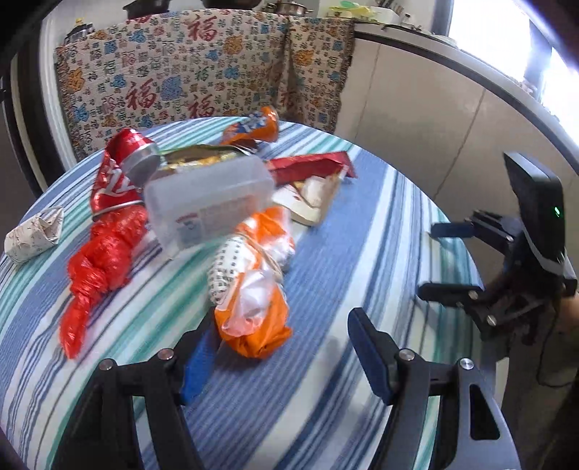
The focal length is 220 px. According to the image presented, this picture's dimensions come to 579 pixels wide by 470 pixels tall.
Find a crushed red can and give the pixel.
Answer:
(126, 167)

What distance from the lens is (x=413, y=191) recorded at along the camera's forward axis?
0.271m

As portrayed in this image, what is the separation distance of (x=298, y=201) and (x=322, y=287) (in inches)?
3.52

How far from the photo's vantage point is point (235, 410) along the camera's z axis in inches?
3.83

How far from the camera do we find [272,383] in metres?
0.111

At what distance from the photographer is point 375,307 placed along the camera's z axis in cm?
15.1

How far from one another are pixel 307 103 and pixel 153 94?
0.649 m

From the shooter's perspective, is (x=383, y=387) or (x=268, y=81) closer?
(x=383, y=387)

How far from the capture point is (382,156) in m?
0.768

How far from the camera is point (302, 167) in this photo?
21.5 centimetres

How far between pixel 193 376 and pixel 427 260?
0.218m

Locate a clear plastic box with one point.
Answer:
(206, 202)

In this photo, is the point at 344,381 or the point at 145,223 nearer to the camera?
the point at 344,381

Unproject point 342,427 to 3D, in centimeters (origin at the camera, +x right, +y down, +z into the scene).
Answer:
(3.4, 10.8, 9.5)

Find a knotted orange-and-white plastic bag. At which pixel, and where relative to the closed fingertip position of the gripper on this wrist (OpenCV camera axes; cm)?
(253, 282), offset (-1.6, -1.6, -2.1)

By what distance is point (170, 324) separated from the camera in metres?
0.124

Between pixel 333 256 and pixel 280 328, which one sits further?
pixel 333 256

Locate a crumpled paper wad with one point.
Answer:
[34,235]

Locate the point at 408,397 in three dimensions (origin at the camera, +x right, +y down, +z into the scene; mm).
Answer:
(38, 47, 48)

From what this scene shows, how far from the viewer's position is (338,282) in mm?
163

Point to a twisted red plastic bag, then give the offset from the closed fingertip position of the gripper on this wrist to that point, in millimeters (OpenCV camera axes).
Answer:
[97,260], offset (-131, -25, -18)

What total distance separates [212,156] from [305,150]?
168mm
